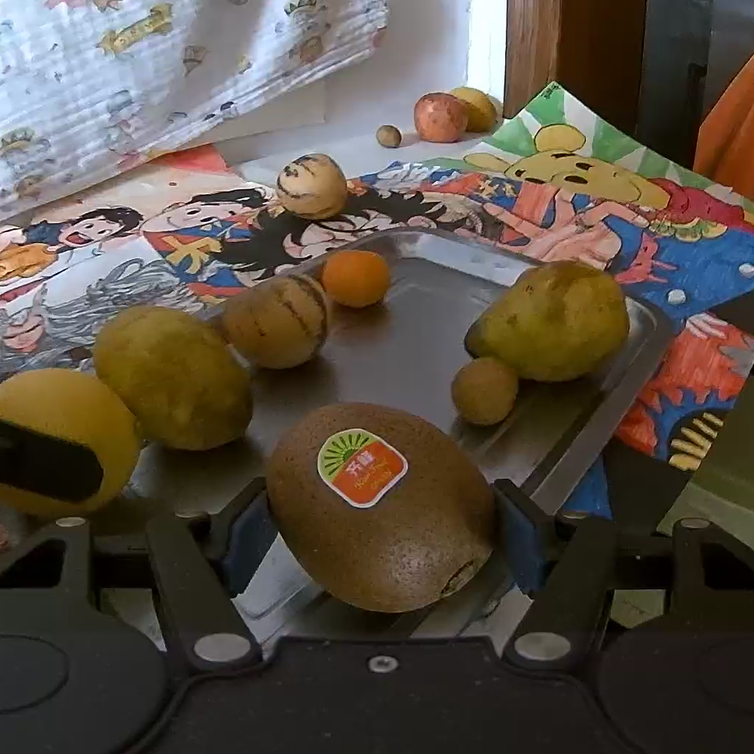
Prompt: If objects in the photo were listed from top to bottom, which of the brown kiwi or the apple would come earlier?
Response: The apple

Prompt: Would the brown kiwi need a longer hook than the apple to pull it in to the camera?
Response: No

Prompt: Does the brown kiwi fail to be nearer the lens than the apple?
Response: No

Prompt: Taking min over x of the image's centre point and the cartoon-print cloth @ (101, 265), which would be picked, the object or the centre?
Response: The object

